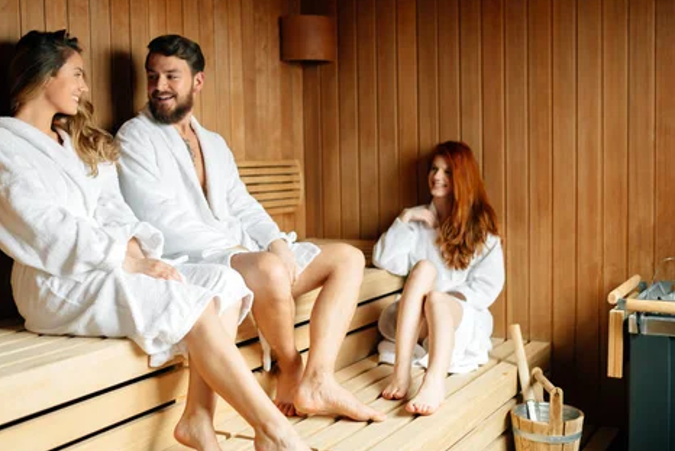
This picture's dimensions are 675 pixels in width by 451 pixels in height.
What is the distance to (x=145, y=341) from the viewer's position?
7.21 ft

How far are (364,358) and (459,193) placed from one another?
77 centimetres

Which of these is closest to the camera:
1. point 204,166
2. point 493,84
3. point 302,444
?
point 302,444

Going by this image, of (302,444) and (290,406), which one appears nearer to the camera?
(302,444)

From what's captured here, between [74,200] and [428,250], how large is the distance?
1.56 meters

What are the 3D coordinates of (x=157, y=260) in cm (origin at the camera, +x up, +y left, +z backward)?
(-10, 51, -240)

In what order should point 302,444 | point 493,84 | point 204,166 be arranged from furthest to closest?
1. point 493,84
2. point 204,166
3. point 302,444

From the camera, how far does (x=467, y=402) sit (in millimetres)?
2743

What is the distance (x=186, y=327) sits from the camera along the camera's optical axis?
2.16 m

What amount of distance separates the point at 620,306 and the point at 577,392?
2.53ft

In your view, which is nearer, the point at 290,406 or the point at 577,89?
the point at 290,406

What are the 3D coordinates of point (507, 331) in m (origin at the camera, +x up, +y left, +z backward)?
(-0.46, -0.74, -3.68)

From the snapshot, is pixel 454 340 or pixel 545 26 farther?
pixel 545 26

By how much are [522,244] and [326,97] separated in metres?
1.16

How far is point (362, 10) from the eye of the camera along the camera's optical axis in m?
3.91

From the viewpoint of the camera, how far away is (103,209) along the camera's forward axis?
2663 millimetres

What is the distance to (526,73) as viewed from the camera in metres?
3.55

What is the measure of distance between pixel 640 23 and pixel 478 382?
1555 millimetres

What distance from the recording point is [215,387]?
217 cm

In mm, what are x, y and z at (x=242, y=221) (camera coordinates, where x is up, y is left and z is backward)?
(16, 354, -3133)

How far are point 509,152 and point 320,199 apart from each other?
3.15ft

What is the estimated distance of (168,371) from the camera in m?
2.36

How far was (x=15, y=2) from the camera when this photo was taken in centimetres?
266
